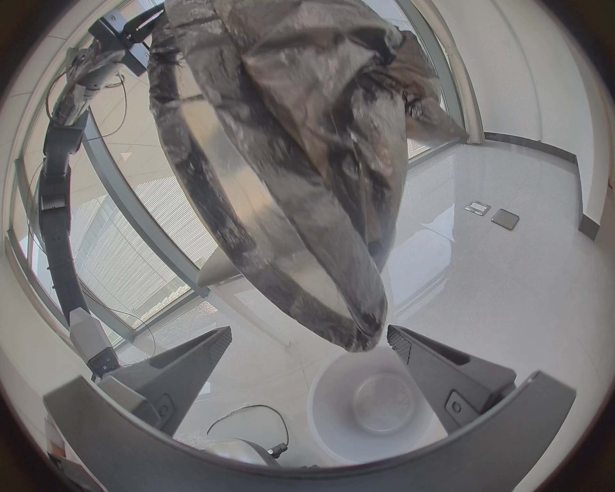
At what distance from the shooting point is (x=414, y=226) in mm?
766

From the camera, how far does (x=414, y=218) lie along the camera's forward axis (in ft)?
2.65

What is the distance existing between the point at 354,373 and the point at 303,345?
27.6cm

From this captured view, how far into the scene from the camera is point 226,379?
0.57 meters

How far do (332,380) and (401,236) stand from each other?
71.2cm

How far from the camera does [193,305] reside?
1159mm

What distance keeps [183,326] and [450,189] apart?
6.905 ft

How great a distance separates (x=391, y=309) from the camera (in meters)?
0.53

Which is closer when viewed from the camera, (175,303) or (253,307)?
(253,307)

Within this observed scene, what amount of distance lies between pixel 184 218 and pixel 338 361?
4.215 feet

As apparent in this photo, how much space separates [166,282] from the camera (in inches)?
45.41

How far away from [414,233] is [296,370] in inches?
31.11

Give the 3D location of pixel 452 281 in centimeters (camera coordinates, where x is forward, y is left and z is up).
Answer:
(47.4, -52.7, -13.0)

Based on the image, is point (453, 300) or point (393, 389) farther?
point (453, 300)

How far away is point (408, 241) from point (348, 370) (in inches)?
25.02

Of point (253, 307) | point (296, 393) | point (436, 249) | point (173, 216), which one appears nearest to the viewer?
point (296, 393)

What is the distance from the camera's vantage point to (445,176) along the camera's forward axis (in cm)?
93.6

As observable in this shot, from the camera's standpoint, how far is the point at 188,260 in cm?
111.7

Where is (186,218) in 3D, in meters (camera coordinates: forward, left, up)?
(1.035, 0.880, 0.196)

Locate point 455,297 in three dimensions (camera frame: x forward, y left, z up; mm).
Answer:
(432, -502, -175)

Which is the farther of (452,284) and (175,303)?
(175,303)

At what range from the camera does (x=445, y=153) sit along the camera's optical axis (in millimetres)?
1189

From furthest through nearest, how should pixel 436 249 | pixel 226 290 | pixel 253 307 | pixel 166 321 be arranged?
pixel 166 321 > pixel 253 307 > pixel 436 249 > pixel 226 290
